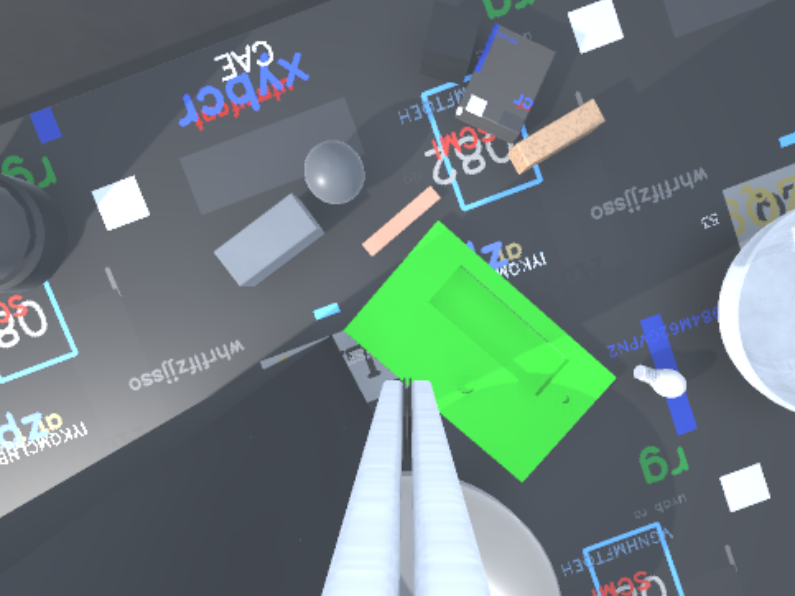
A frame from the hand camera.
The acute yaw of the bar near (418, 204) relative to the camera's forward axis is 50°.
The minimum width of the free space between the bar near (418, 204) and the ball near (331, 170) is 30 millimeters.
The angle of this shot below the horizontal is 88°.
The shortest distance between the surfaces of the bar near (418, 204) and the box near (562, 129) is 64 millimeters.
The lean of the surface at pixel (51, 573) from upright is 0°.
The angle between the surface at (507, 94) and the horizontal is 0°.
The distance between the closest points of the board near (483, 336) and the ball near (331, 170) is 58 millimeters.
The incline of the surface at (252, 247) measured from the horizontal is 0°.
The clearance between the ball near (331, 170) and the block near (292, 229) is 12 millimeters.
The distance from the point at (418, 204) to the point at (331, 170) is 72 millimeters.
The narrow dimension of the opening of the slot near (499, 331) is 38 millimeters.
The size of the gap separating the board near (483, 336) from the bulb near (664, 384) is 14 millimeters.
